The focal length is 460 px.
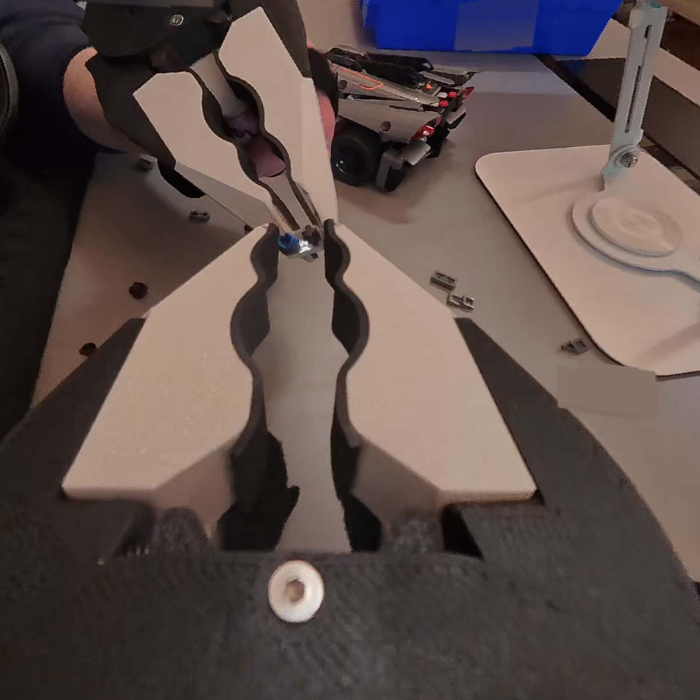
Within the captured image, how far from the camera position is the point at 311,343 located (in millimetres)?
280

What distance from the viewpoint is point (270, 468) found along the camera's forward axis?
0.237m

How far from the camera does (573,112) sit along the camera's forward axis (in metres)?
0.467

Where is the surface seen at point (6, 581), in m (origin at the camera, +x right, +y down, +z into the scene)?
(-0.040, 0.026, 0.055)

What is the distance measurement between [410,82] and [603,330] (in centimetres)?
22.1

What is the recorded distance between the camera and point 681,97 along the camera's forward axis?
1.661 feet

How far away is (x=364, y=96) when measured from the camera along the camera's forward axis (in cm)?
33.6

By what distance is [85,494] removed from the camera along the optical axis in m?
0.063

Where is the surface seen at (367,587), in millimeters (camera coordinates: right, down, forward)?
(1, 24, 55)

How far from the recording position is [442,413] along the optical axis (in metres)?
0.079

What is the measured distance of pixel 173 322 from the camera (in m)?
0.089

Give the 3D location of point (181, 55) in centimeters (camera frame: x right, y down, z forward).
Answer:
(-7.2, -12.6, 17.1)

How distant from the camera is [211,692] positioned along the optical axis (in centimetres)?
4.8

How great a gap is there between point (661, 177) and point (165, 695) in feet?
1.604
